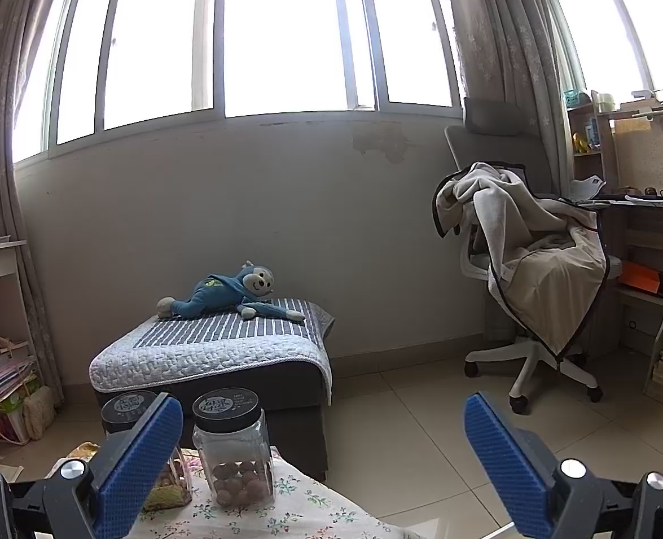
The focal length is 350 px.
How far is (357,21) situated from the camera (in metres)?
1.256

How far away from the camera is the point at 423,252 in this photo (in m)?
1.377

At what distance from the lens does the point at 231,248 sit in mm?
1231

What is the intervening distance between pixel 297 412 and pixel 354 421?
1.318 ft

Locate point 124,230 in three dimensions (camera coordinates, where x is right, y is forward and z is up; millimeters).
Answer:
(-772, 1139, 160)

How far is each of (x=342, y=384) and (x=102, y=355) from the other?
87.5 cm

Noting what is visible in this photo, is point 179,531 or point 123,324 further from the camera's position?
point 123,324

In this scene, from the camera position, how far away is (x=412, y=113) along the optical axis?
130.2 centimetres

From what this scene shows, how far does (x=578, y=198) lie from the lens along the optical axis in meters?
1.230

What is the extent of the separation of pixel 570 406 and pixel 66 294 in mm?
1927

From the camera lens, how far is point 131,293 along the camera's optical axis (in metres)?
1.170

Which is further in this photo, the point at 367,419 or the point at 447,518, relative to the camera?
the point at 367,419

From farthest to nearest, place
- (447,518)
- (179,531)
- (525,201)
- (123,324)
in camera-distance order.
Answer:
(123,324) > (525,201) > (447,518) > (179,531)

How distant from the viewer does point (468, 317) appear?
1.459 meters

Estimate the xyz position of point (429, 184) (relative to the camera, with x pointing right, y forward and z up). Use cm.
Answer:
(39.5, 134.6, 34.8)

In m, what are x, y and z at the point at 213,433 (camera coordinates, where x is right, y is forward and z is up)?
(-0.146, 0.378, -0.199)

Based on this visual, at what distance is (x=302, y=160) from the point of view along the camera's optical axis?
124.4cm

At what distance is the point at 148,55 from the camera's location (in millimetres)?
1104

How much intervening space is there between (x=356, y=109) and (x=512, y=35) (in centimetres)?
84.4

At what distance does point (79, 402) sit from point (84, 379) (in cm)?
10.9

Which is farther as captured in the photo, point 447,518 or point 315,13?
point 315,13

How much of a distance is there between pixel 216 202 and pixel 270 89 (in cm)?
50.2

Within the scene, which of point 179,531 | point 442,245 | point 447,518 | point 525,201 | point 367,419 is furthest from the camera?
point 442,245
